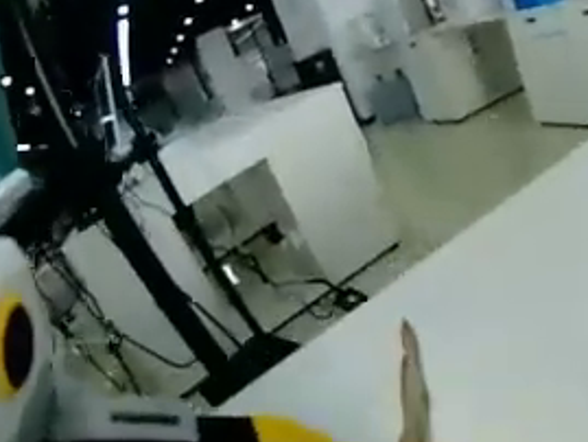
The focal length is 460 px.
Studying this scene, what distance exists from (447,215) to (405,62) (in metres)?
1.85

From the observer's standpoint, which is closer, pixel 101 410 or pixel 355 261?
pixel 101 410

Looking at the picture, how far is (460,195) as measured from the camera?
6.853 ft

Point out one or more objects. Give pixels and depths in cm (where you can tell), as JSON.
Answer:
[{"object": "sachet", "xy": [412, 377]}, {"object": "tripod stand", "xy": [108, 213], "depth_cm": 52.3}]

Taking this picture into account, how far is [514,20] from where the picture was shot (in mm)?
2173

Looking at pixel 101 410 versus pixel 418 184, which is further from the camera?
pixel 418 184

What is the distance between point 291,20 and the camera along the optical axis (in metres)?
4.25

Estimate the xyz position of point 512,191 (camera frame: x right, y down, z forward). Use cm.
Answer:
(97.0, -14.5, 188.6)

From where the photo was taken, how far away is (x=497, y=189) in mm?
1974

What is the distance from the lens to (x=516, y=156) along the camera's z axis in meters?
2.19

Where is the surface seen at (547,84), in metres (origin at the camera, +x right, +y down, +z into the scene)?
(1.365, -0.803, 2.199)

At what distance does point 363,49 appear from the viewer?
3939mm

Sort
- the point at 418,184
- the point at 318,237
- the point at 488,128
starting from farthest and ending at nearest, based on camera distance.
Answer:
the point at 488,128 > the point at 418,184 > the point at 318,237

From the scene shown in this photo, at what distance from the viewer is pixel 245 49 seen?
5.03 m

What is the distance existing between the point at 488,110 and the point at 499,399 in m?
3.44

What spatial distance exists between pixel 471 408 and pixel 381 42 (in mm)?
3933

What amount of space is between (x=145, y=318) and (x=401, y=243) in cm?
111.0

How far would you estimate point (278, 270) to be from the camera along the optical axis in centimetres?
213.3
